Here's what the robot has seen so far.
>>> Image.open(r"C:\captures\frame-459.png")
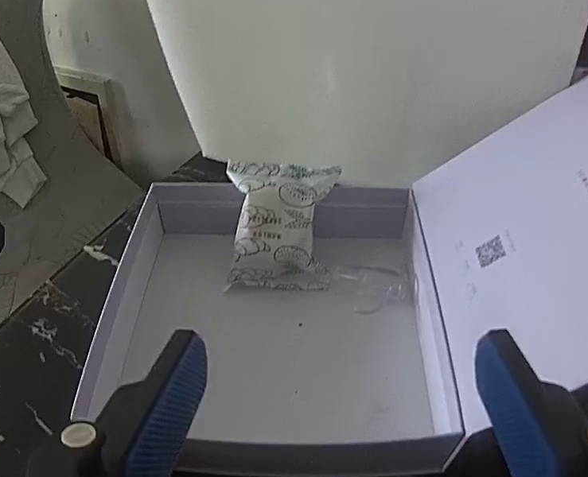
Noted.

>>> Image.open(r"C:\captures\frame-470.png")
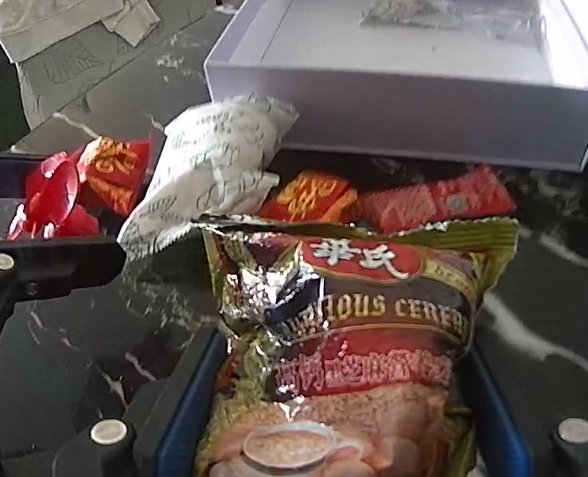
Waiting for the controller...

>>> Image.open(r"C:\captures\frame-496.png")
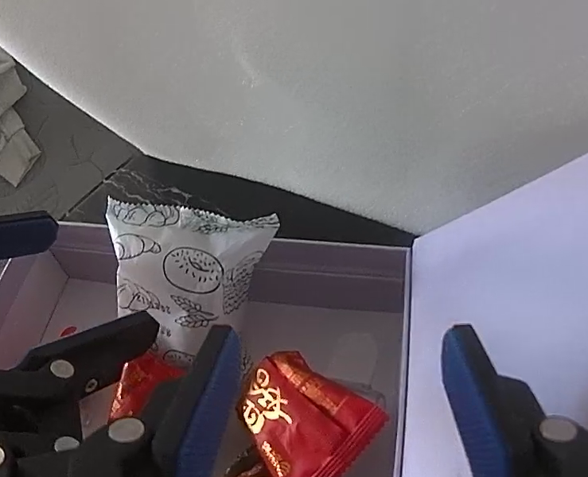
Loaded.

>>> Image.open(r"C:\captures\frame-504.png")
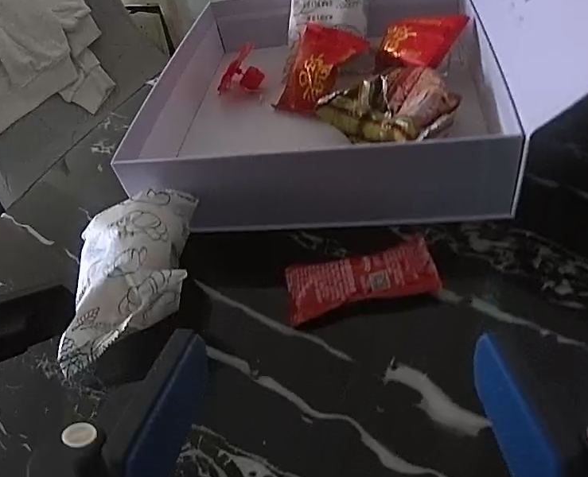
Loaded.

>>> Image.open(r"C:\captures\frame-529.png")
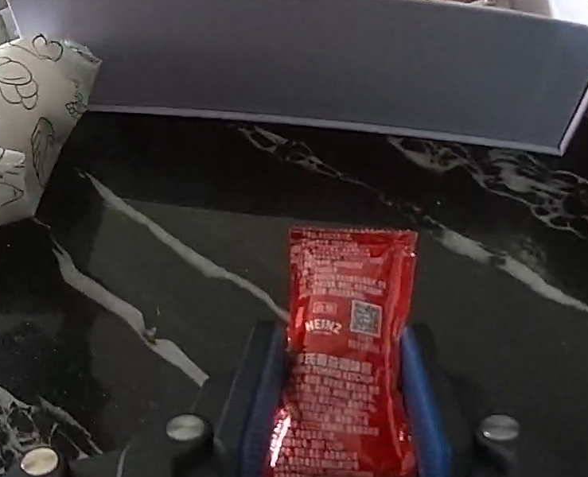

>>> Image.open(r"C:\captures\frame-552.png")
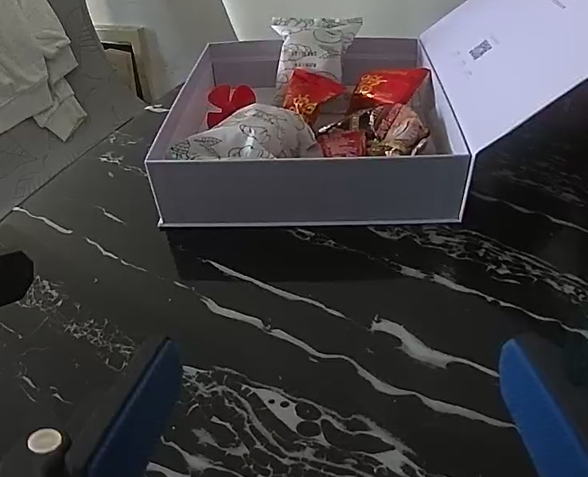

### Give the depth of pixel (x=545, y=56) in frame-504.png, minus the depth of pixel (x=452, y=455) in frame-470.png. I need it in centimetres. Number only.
12.9

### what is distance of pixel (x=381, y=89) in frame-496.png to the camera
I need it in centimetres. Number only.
20.0

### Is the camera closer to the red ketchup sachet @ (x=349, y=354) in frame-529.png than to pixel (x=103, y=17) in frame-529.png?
yes

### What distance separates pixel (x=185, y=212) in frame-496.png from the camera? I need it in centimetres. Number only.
22.4

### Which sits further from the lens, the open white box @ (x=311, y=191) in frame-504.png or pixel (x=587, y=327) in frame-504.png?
open white box @ (x=311, y=191) in frame-504.png

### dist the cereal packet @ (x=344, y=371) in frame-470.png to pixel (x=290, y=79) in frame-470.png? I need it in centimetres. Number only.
19.2

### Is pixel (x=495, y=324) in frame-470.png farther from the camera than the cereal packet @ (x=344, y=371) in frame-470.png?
yes

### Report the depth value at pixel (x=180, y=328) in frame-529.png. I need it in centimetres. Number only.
13.8

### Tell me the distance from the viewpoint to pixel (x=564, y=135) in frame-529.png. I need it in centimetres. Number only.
16.4

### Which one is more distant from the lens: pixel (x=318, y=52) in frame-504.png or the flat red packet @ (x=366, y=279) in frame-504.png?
pixel (x=318, y=52) in frame-504.png

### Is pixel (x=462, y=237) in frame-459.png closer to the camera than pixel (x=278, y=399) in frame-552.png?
no

